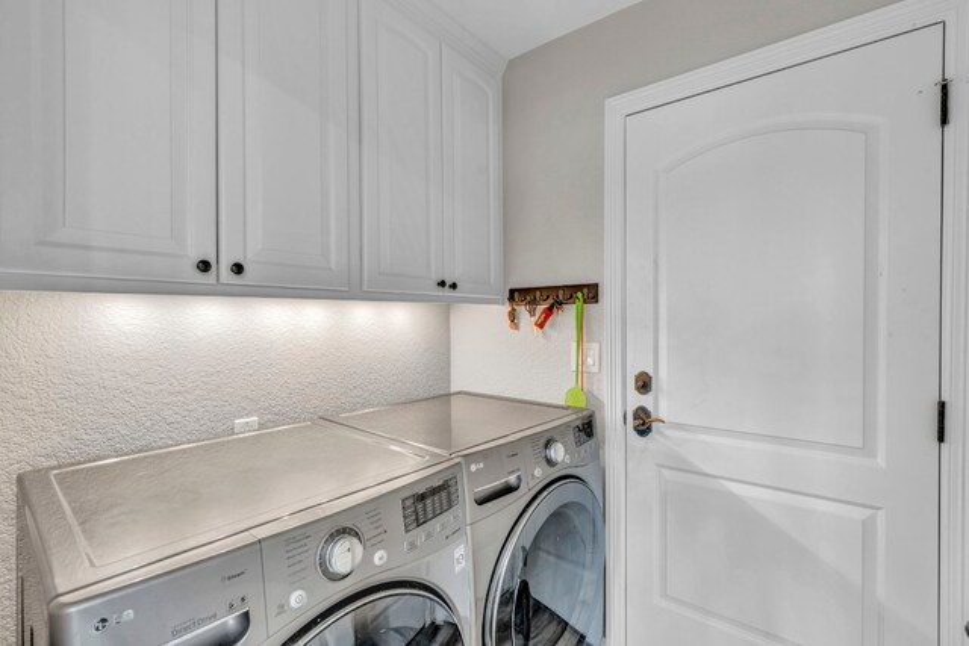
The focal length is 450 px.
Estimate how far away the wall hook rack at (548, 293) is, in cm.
178.8
